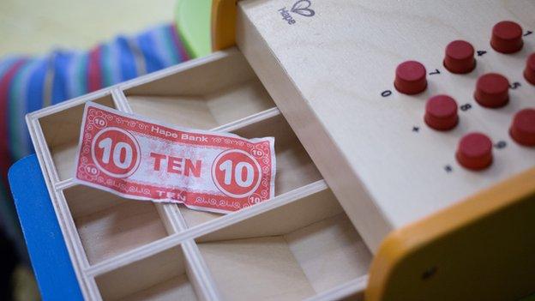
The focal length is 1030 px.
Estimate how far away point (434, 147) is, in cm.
44.3
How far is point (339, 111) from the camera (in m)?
0.466
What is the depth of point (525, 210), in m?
0.417
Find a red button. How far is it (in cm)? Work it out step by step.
Location: (475, 151)
Edge pixels: (472, 169), (477, 133)
Span in the image = sqrt((477 - 472)**2 + (169 - 133)**2) = 36 px
Actual span ~ 1.5 cm
Distance = focal length * actual span / span in the image = 1030 * 1.5 / 36 = 42.9 cm
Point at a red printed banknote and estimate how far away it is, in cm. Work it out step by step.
Location: (173, 163)
Edge pixels: (79, 146), (273, 180)
Span in the image = sqrt((273 - 79)**2 + (180 - 146)**2) = 197 px
Actual span ~ 9.8 cm
Distance = focal length * actual span / span in the image = 1030 * 9.8 / 197 = 51.2 cm
